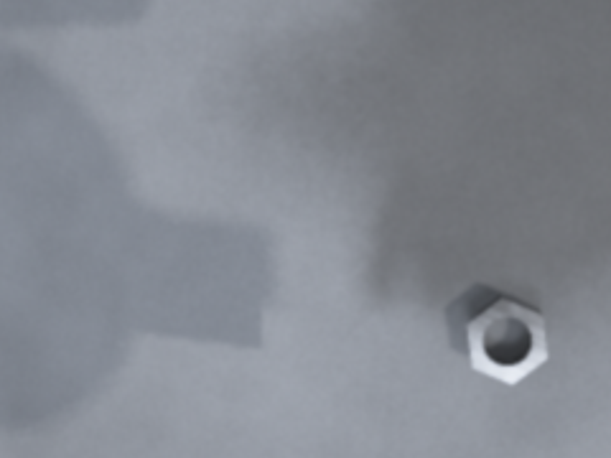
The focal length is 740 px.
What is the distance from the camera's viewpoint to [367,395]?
0.132 meters

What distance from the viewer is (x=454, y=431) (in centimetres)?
12.9

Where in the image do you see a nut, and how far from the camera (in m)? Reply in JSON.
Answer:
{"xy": [520, 360], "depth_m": 0.120}

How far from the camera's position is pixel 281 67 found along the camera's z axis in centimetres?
13.3

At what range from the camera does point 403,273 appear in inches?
5.10

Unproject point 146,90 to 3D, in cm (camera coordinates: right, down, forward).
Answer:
(-3.1, -2.7, 13.9)

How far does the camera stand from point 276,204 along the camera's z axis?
134 mm

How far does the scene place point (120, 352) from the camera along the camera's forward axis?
5.66 inches

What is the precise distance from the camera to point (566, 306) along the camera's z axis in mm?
123

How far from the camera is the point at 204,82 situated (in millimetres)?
136
